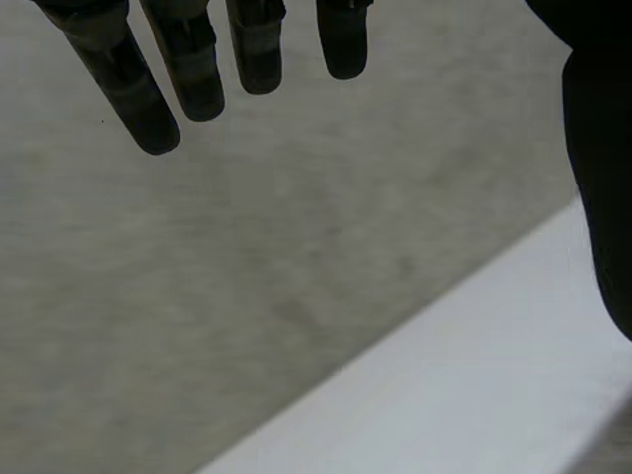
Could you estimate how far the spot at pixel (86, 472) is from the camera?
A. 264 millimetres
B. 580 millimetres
B
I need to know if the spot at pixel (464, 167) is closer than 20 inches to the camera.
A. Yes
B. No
B
